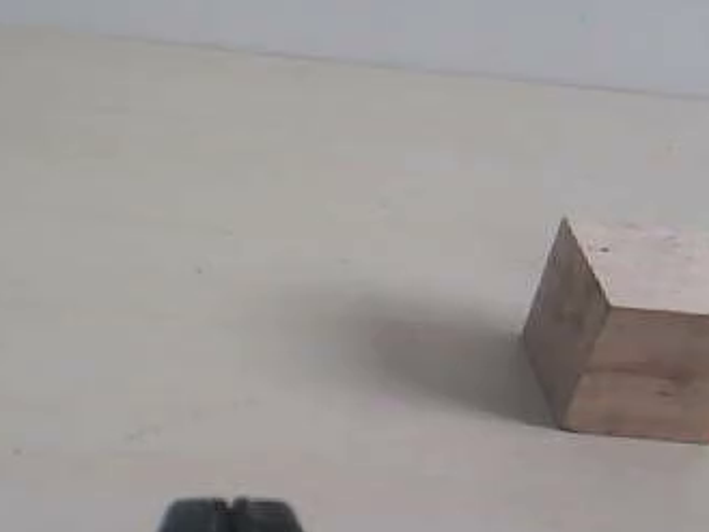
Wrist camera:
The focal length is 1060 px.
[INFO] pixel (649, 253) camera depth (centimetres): 40.1
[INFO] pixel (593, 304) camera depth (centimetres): 38.4
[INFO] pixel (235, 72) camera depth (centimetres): 64.1
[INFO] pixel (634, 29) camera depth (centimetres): 67.8
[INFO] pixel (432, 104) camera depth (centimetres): 64.1
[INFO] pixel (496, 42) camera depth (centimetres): 67.7
